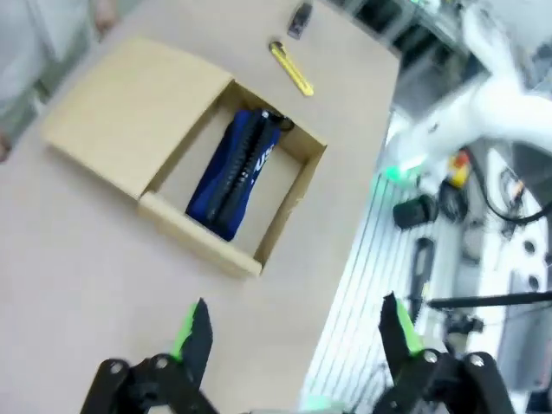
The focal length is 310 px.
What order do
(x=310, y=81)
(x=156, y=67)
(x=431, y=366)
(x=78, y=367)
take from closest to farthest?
(x=431, y=366) → (x=78, y=367) → (x=156, y=67) → (x=310, y=81)

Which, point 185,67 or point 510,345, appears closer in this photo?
point 185,67

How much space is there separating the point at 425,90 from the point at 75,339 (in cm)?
260.0

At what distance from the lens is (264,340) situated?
457mm

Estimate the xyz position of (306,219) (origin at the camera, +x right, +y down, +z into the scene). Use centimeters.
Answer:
(5.2, 2.2, 53.9)

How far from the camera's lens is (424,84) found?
7.237 ft

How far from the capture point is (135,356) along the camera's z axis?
0.377 m

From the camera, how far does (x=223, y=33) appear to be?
567mm

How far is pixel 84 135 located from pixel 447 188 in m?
0.954

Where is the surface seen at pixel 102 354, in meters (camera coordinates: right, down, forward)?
(-0.244, 0.206, 0.359)

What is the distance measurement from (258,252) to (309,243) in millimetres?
98

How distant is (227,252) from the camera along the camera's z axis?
38.0cm

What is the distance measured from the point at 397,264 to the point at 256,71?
58.2cm

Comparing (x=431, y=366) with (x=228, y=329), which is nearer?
(x=431, y=366)

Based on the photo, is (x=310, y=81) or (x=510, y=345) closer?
(x=310, y=81)

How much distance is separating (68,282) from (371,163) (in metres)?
0.590

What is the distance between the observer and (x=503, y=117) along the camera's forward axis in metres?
0.520

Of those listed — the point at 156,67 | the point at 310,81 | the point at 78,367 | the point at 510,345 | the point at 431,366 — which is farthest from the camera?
the point at 510,345

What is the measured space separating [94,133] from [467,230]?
1051 millimetres

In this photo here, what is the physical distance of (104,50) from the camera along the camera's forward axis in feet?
1.523

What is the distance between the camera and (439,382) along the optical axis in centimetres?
8.1

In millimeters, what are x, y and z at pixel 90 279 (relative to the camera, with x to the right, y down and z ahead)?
(-262, 101, 382)

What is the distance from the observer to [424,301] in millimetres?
751
